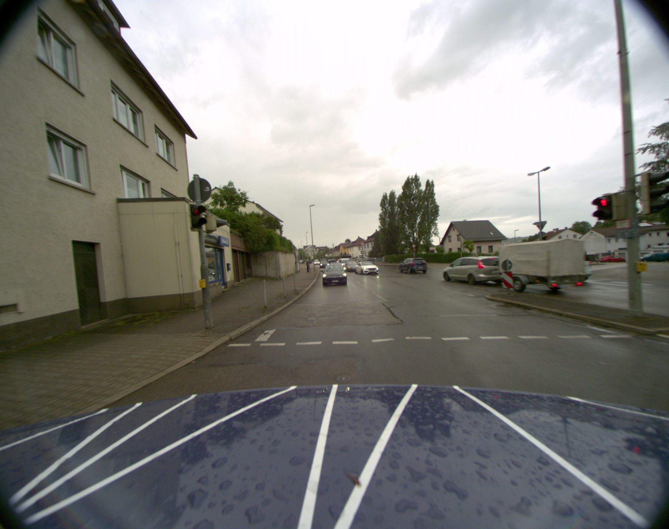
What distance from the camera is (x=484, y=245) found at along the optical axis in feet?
161

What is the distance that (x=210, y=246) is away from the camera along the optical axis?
34.9ft

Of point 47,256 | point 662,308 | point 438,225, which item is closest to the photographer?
point 47,256

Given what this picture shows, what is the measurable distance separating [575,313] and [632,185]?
3145mm

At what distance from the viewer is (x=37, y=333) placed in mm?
5130

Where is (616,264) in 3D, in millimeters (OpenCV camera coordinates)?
(9194, -74, 7695)

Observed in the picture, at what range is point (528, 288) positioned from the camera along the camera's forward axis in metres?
10.8

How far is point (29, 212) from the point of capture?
16.9 feet

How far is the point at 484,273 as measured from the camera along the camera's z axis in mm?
12133

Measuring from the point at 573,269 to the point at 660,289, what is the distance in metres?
6.10

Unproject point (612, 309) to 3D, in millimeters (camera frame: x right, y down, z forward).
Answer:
(8105, 1231, 6894)

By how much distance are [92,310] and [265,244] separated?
1599 cm

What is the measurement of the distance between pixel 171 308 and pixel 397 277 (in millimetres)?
16271

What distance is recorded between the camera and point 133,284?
311 inches

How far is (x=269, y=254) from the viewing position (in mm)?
21913

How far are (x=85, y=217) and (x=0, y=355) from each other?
3.80 m

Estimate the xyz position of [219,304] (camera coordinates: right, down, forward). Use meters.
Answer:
(-4.77, 1.54, 9.66)

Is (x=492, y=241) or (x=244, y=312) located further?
(x=492, y=241)

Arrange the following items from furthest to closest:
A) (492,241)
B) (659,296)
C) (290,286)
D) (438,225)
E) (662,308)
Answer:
(492,241), (438,225), (290,286), (659,296), (662,308)

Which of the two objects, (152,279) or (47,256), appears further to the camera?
(152,279)

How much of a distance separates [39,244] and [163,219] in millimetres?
3015

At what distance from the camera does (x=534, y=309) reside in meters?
6.88

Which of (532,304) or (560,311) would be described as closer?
(560,311)
